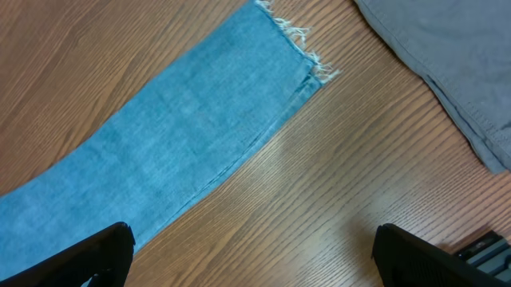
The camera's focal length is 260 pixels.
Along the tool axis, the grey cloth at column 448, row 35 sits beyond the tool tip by 0.240 m.
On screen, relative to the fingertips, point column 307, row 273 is lower.
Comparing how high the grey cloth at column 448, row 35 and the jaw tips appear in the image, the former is higher.
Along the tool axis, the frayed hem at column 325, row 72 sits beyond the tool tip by 0.268 m.
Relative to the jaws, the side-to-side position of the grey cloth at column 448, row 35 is 0.216 m to the right.
